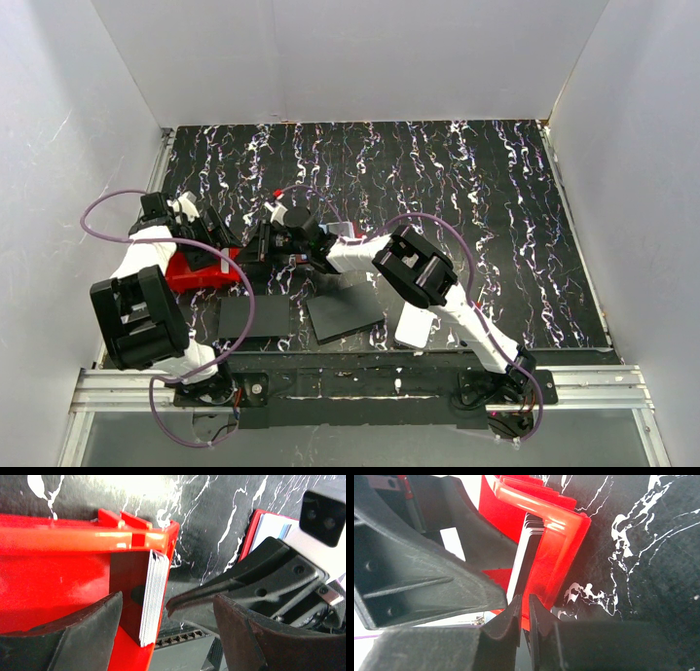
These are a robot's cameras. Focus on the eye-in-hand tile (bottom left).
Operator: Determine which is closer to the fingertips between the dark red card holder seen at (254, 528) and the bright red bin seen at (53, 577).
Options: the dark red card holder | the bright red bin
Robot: the bright red bin
